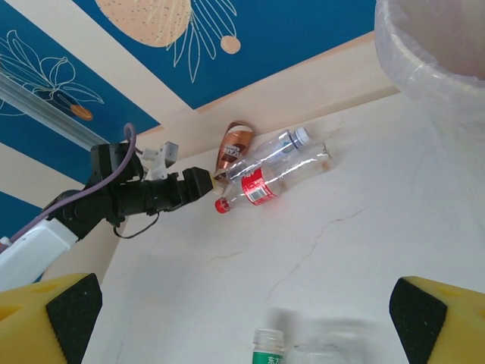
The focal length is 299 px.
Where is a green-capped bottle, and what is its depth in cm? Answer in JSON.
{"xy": [267, 349], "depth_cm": 38.1}
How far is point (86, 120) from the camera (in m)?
0.82
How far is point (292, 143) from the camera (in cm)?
54.4
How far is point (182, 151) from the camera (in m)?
0.84
